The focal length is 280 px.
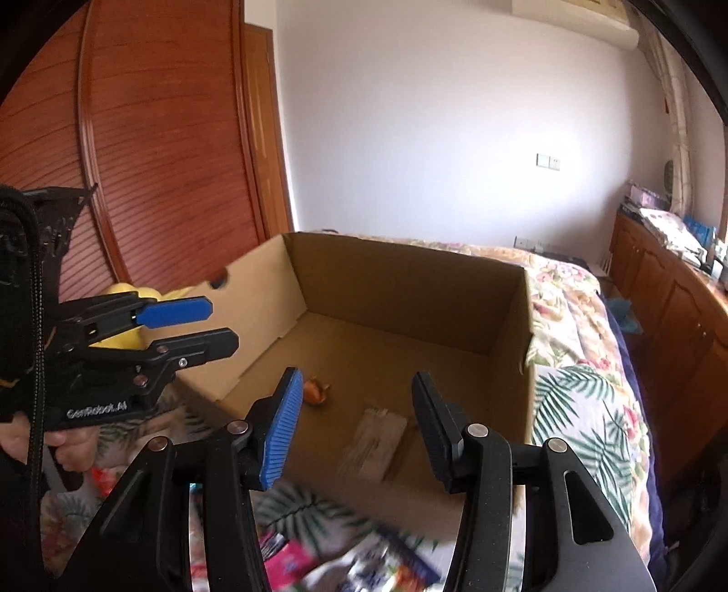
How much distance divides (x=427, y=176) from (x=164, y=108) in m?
1.574

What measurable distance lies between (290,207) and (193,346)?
2219mm

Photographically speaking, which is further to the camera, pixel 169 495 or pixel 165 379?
pixel 165 379

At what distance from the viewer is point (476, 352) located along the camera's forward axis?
1.019ft

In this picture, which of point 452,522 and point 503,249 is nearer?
point 452,522

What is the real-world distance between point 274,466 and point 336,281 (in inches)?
11.63

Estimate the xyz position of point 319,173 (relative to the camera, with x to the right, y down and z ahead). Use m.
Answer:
(-0.288, -0.983, 1.993)

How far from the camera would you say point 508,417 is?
0.492ft

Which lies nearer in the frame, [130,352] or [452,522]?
[130,352]

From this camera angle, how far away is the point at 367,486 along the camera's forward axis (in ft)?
0.608

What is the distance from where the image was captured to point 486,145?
1.421 meters

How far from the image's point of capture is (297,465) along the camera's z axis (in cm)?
21.5

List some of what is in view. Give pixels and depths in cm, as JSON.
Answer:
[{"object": "pale flat packet", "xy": [375, 444], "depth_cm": 23.0}]

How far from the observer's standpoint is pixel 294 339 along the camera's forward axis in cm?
36.4

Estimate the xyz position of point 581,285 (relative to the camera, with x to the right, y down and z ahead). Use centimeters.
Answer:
(87.1, -6.3, 83.1)

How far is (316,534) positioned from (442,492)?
10.8 cm

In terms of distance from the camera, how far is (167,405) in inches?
10.56

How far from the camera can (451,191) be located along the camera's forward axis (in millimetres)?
1689
